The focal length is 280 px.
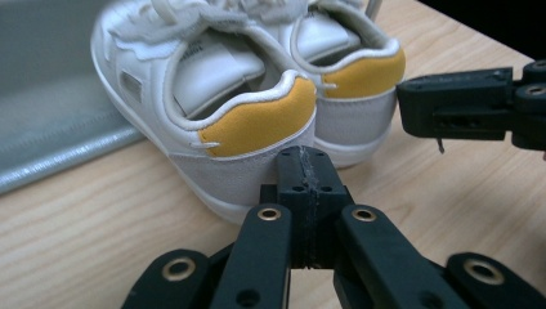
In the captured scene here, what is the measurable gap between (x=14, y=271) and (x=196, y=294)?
0.392 ft

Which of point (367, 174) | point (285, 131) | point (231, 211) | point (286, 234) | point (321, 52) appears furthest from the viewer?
point (367, 174)

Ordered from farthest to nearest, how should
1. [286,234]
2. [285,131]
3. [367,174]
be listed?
[367,174] → [285,131] → [286,234]

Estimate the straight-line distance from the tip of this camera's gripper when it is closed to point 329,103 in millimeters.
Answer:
40

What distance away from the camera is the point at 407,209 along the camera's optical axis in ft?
0.500

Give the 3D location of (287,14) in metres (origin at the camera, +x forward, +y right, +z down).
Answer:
(0.134, 0.007, -0.067)

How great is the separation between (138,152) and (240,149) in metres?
0.087

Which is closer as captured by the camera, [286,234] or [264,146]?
[286,234]

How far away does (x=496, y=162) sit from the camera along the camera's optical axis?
0.177m

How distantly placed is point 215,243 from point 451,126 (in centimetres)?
11.8

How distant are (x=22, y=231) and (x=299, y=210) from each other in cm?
13.7

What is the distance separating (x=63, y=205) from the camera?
0.454 ft

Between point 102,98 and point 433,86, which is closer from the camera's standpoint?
point 433,86

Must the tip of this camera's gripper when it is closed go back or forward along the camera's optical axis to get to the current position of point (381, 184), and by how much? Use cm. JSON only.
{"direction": "forward", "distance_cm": 4.7}

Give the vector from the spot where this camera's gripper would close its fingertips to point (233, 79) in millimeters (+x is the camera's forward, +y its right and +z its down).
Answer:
(8, -27, -40)

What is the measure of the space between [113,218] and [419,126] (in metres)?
0.151

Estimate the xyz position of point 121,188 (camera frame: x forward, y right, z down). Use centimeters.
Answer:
(14.7, -8.0, 1.8)

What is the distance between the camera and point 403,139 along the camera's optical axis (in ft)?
0.604

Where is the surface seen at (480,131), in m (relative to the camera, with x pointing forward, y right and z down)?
(0.114, 0.085, -0.009)

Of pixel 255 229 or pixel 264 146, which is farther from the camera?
pixel 264 146

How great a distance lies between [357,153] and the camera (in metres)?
0.151

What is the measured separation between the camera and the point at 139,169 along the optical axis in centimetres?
15.5

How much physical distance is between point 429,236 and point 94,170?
18.1cm

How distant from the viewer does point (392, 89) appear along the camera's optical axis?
0.436ft

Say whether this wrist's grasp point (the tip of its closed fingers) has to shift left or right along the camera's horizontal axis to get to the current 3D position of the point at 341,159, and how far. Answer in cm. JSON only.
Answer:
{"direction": "right", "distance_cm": 2.7}

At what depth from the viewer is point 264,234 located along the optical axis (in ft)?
0.206

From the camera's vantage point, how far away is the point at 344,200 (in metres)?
0.075
